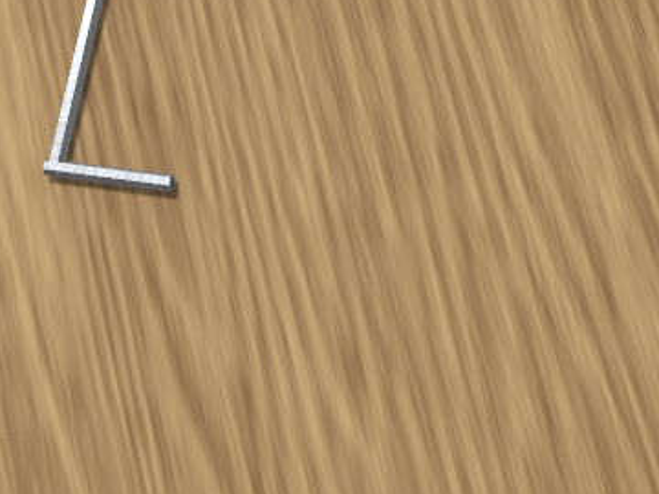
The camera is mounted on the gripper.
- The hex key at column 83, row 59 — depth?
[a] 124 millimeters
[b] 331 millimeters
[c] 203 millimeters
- c
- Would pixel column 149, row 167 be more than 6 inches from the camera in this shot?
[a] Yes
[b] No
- a
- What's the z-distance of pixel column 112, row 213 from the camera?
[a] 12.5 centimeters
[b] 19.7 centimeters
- b
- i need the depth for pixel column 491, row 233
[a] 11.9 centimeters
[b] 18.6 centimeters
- b
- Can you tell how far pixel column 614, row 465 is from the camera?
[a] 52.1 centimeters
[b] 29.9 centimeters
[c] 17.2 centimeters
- c
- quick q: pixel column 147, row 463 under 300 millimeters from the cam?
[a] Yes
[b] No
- a
